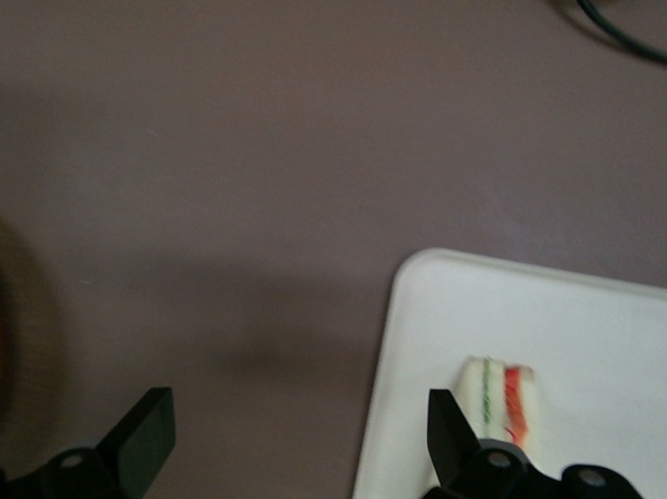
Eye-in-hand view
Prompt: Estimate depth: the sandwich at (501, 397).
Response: Roughly 0.316 m from the viewpoint.

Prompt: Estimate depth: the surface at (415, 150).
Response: Roughly 0.349 m from the viewpoint.

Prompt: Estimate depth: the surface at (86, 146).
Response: Roughly 0.378 m from the viewpoint.

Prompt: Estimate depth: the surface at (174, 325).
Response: Roughly 0.366 m from the viewpoint.

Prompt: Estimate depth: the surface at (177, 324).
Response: Roughly 0.366 m from the viewpoint.

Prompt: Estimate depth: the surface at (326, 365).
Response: Roughly 0.352 m from the viewpoint.

